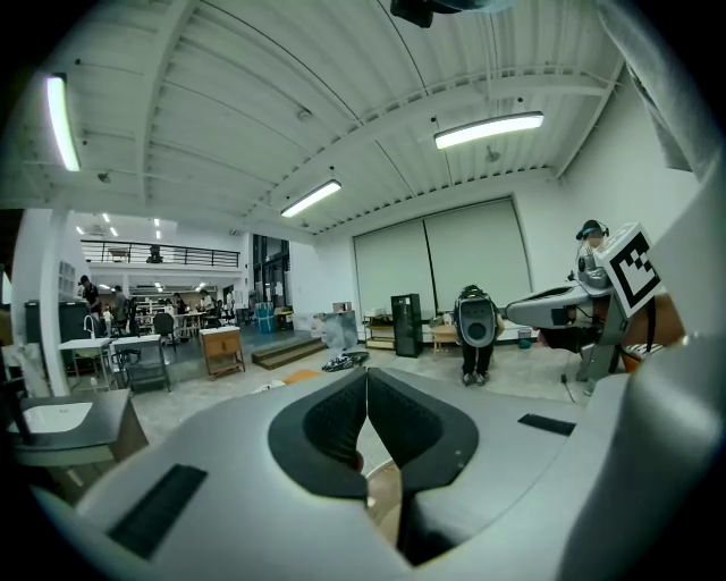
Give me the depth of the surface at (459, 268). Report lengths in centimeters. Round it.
Roughly 301 cm
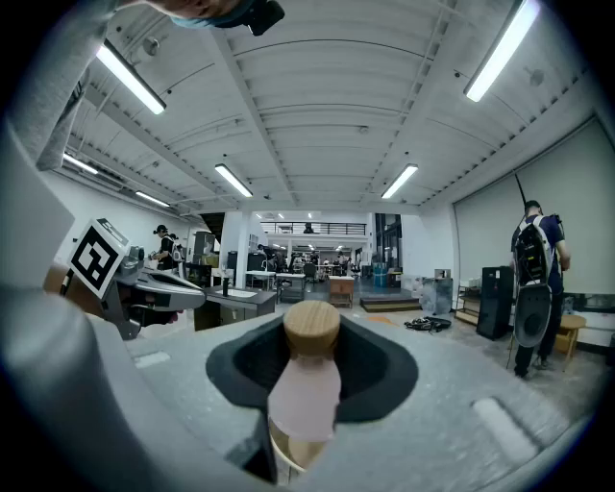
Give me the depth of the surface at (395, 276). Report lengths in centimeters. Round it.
Roughly 493 cm
